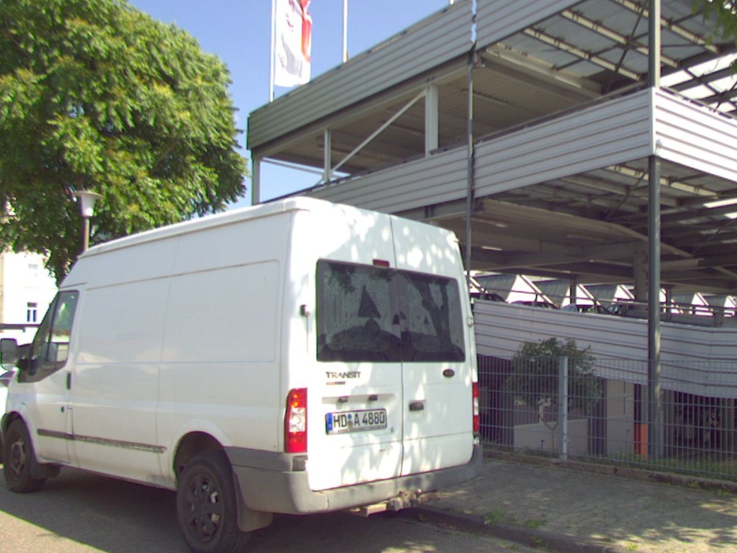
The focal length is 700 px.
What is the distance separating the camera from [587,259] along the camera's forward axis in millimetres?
21749

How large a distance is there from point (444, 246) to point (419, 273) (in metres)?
0.47

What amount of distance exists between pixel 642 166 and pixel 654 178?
520 millimetres

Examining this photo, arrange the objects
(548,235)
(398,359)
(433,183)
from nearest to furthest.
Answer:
(398,359) < (433,183) < (548,235)

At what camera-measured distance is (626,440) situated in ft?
71.8

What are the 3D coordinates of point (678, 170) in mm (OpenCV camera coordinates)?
(5777, -1930, 12657)

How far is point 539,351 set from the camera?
8408 mm

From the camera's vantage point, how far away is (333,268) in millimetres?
4456

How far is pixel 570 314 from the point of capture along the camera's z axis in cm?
1254

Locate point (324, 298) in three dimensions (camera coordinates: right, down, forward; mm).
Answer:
(-262, 138, 4399)

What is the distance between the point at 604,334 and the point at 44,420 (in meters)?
8.91

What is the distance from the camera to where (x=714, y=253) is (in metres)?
18.9

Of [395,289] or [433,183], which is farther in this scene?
[433,183]

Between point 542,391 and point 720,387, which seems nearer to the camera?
point 542,391

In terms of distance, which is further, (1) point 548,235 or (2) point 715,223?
(1) point 548,235

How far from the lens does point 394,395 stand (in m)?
4.72

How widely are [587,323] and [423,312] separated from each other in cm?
815

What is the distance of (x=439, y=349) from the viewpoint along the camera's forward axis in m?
5.04

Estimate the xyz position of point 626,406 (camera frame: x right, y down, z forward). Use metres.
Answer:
(2.58, 1.26, 6.72)

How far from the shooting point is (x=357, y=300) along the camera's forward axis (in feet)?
14.9

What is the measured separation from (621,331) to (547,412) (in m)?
5.02

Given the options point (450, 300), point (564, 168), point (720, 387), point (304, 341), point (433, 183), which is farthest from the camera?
point (433, 183)

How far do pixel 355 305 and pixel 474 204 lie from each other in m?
10.3
